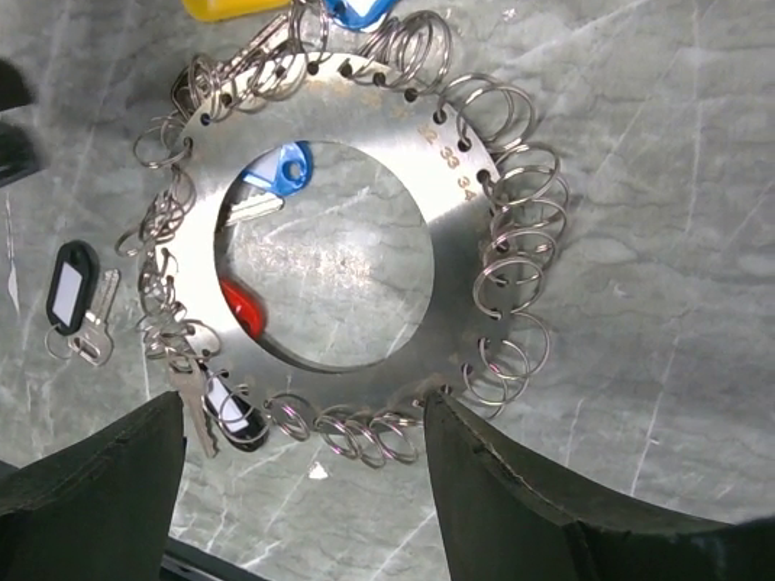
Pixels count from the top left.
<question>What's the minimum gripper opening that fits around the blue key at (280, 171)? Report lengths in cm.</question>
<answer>Roughly 1.8cm.</answer>
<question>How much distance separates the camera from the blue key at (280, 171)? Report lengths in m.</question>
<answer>Somewhere near 0.206m.</answer>
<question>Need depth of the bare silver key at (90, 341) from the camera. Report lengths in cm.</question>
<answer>Somewhere near 27.4cm.</answer>
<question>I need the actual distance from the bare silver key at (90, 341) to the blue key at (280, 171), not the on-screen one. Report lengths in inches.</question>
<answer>~5.2in</answer>
